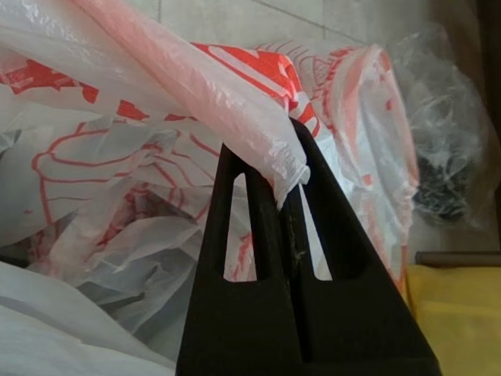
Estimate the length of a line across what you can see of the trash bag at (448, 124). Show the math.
Real span ≈ 38.0 cm
Opposite edges: (434, 25), (464, 225)
Span in the image = √((464 - 434)² + (225 - 25)²) = 202 px
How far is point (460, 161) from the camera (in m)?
0.818
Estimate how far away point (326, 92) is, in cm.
59.7
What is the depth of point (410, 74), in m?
0.862
